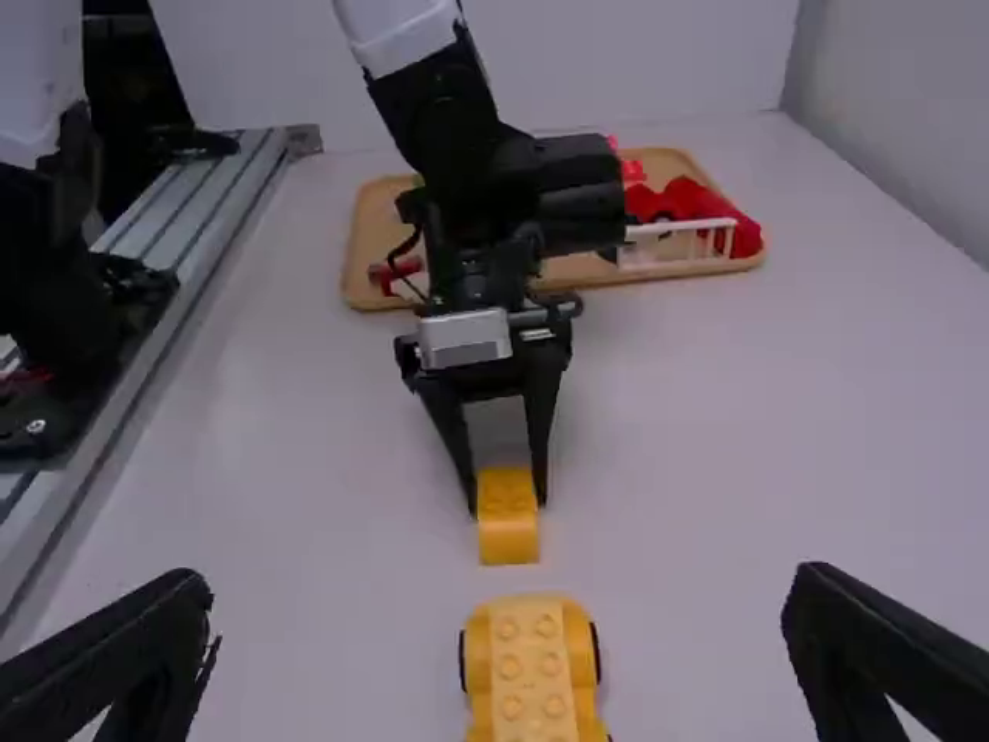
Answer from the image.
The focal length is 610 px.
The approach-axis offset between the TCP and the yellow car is 4 in.
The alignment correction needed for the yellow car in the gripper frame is 1 in to the right and 6 in down.
